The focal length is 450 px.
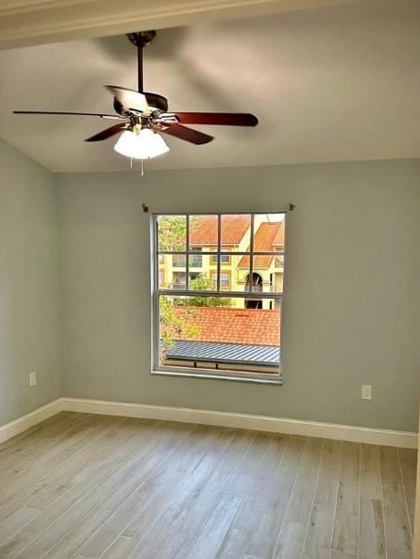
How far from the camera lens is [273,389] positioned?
3993mm

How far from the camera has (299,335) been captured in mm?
3906

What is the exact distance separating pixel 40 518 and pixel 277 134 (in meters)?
3.05

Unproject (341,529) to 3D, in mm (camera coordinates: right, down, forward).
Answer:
(765, 1453, 2552)

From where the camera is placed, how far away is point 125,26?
113cm

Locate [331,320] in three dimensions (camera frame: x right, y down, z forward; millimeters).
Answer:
(1028, 346, 3819)

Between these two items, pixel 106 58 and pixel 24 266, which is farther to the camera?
pixel 24 266

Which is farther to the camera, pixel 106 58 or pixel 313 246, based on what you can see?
pixel 313 246

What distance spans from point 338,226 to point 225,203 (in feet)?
3.25

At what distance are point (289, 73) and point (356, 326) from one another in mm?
2062

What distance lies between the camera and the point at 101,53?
2.53 metres

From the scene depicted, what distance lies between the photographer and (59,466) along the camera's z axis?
335cm

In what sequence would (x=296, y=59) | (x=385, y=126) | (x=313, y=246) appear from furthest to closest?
(x=313, y=246)
(x=385, y=126)
(x=296, y=59)

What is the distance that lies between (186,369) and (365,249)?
1.96 metres

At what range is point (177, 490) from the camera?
9.83ft

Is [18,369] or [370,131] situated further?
[18,369]

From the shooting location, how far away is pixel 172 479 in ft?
10.3

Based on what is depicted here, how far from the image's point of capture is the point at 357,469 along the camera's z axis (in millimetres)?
3283

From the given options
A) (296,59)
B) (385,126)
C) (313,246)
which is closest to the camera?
(296,59)

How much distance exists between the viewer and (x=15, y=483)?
308 centimetres

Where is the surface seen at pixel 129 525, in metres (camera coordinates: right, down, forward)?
(-0.47, 1.44, 2.58)

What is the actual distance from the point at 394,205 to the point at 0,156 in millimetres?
3196

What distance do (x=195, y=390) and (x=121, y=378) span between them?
29.9 inches
